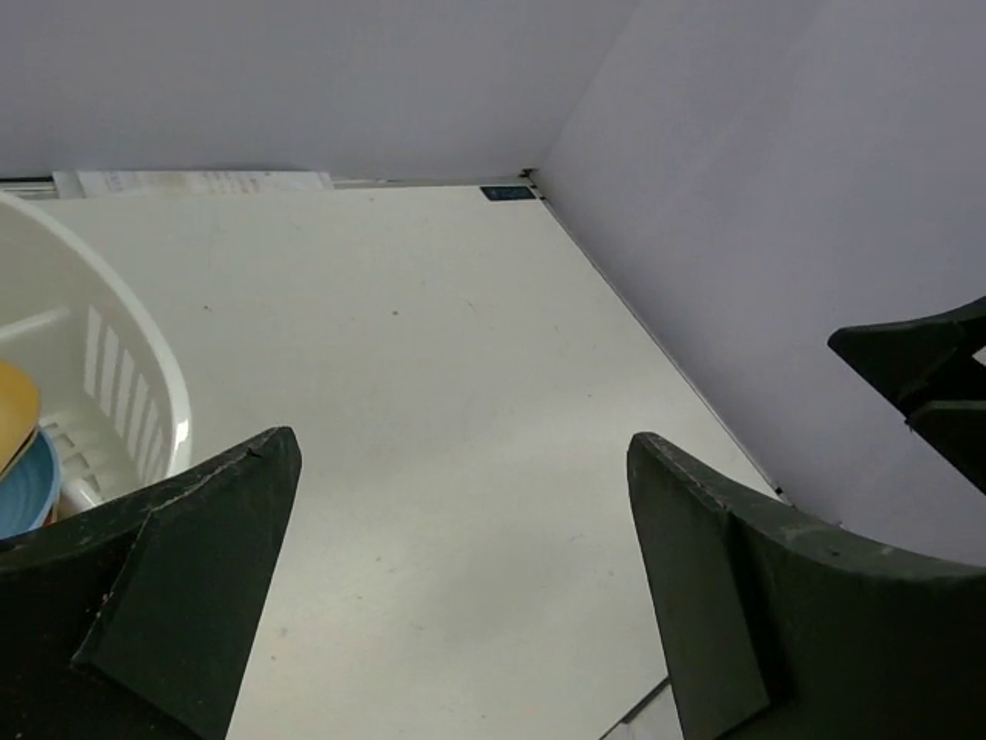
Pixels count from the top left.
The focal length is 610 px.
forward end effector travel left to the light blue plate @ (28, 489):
89 millimeters
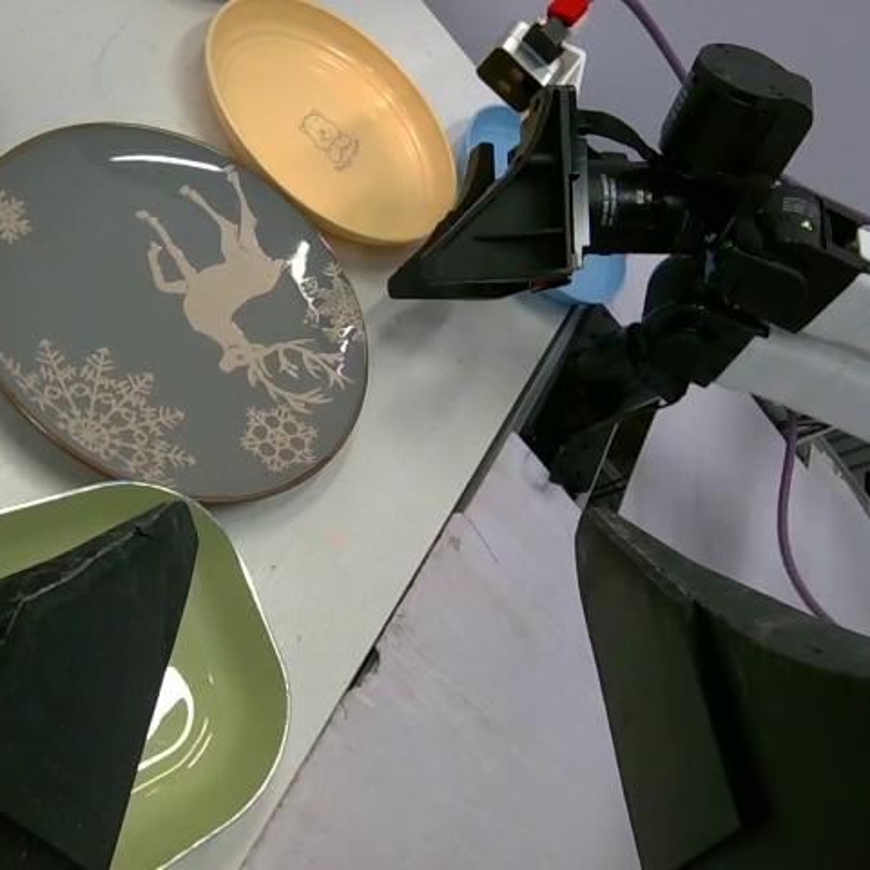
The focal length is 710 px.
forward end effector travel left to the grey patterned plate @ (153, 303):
207 millimeters
